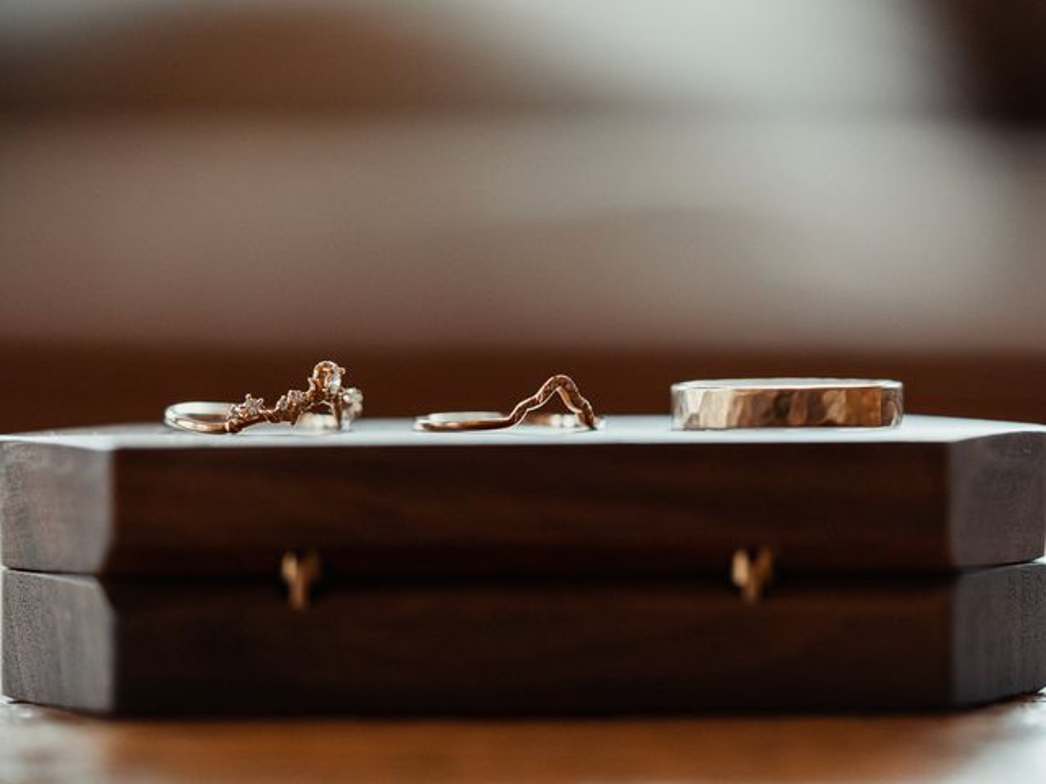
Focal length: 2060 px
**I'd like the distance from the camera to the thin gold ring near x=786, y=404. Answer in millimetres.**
The estimated depth of the thin gold ring near x=786, y=404 from the camera is 192 millimetres.

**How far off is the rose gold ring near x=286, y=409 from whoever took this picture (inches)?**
The rose gold ring near x=286, y=409 is at a depth of 7.9 inches.

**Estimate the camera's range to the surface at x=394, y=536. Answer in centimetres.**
The camera is separated from the surface at x=394, y=536 by 17.8 centimetres.

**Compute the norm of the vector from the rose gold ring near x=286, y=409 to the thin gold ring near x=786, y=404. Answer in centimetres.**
The distance of the rose gold ring near x=286, y=409 from the thin gold ring near x=786, y=404 is about 4.8 centimetres.

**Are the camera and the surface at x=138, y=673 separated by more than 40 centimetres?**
no

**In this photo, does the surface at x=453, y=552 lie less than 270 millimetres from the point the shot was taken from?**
yes

